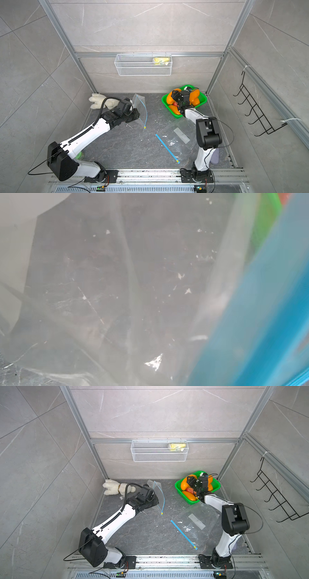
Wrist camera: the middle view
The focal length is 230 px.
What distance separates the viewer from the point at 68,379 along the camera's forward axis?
0.897ft

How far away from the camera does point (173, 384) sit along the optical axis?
11.92 inches

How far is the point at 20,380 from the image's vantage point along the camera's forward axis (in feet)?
0.846

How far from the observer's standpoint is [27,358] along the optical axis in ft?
0.855

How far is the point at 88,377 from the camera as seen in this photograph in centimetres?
28.0
